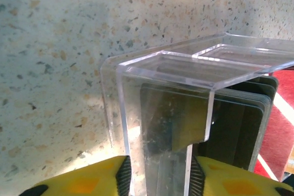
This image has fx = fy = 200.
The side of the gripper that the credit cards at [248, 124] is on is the right.
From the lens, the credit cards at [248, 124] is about 8 cm away.
